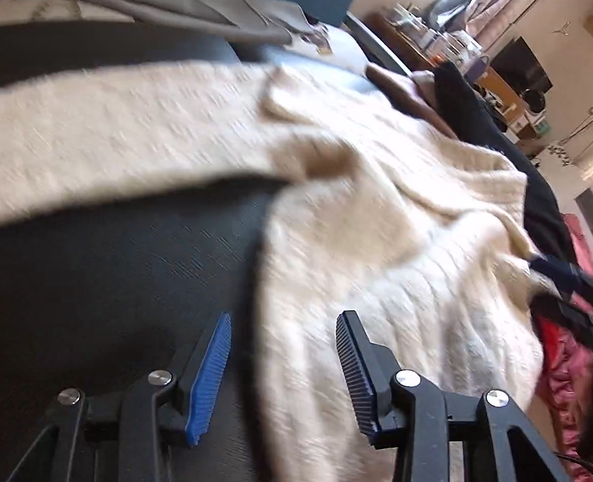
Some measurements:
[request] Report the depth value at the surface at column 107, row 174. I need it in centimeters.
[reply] ~15.7 cm.
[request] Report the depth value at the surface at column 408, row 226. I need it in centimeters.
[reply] ~24.6 cm.
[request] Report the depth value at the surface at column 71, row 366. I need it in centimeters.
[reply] ~10.8 cm.
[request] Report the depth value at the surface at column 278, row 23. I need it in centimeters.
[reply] ~60.6 cm.
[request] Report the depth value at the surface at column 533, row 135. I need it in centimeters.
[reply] ~218.0 cm.
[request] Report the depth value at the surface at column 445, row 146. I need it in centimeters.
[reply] ~44.2 cm.
